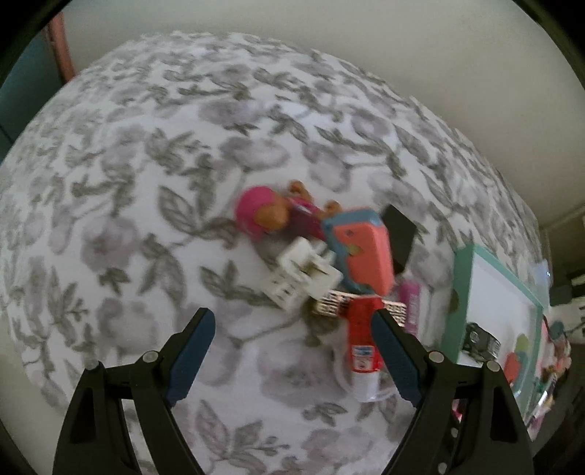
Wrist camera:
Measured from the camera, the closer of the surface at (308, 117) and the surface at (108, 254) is the surface at (108, 254).
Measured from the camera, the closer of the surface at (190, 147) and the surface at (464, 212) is the surface at (190, 147).
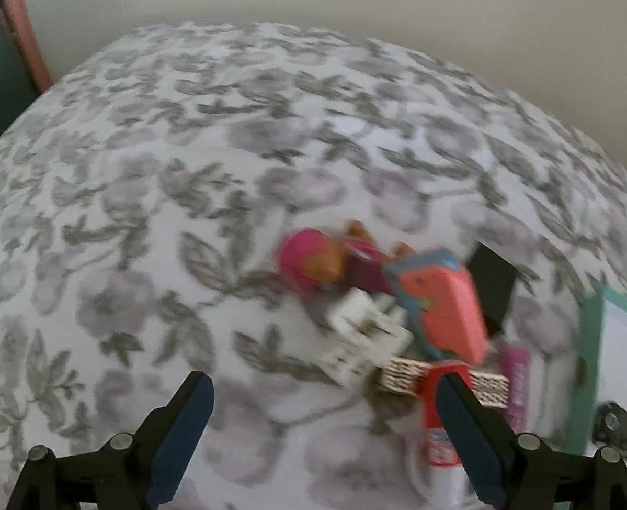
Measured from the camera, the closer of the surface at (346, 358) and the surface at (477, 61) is the surface at (346, 358).
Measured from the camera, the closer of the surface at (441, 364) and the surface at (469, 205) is the surface at (441, 364).
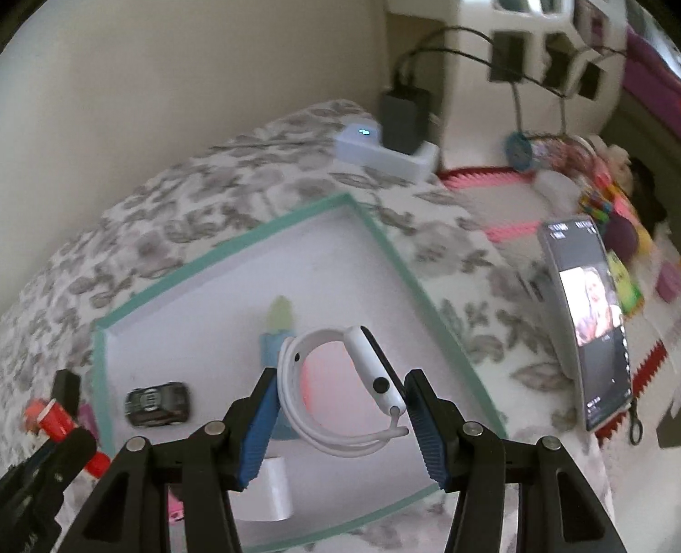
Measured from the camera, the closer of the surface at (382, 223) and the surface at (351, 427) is the surface at (351, 427).
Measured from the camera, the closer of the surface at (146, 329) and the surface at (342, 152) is the surface at (146, 329).
